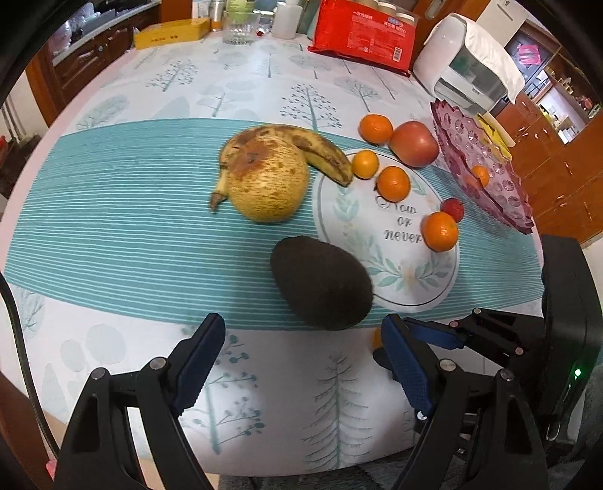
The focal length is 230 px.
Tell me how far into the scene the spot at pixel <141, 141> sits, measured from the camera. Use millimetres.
197 mm.
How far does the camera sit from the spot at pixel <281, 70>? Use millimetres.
307 mm.
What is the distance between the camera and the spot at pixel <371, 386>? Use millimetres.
170 mm.
